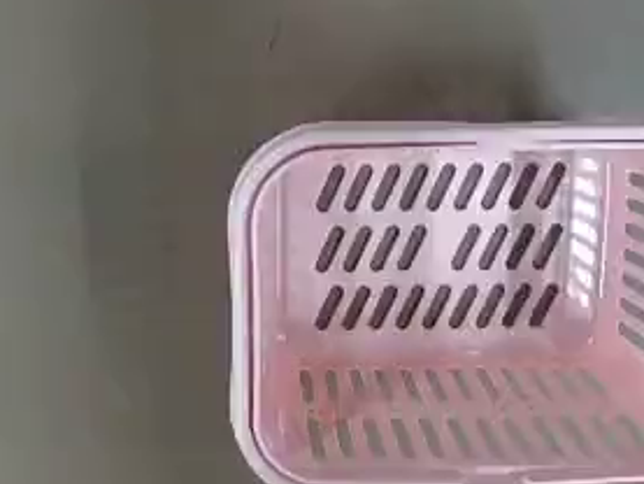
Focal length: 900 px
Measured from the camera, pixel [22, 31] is 55.6 cm away.
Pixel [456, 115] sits 59.6 cm from the camera.
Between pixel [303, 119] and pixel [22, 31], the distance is 19.1 cm.
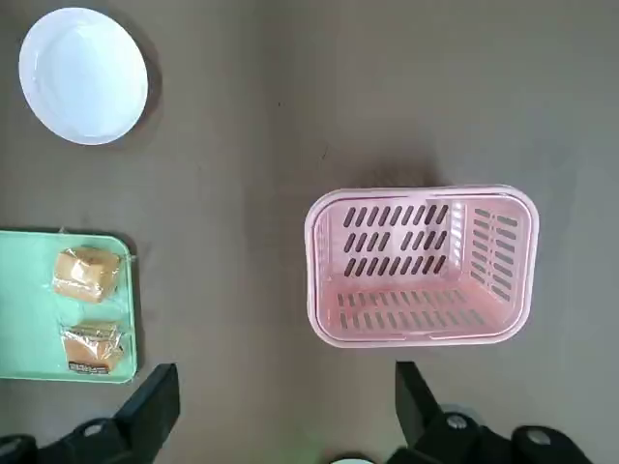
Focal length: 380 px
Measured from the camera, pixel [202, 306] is 63.0 cm away.
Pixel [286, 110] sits 55.6 cm from the camera.
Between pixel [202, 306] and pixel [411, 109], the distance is 45.8 cm.
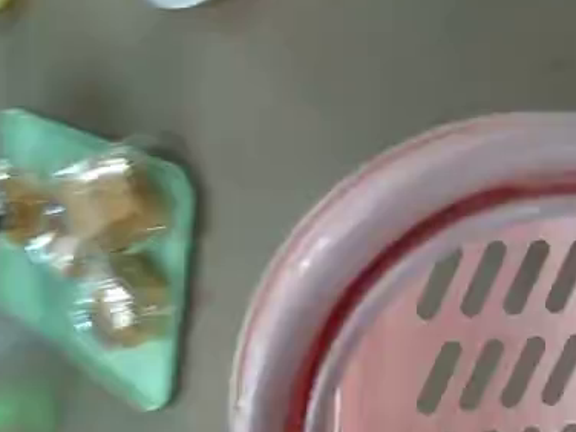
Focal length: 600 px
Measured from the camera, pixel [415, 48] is 41.8 cm away.
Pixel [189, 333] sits 61.1 cm from the camera.
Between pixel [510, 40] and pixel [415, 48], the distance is 7.0 cm.
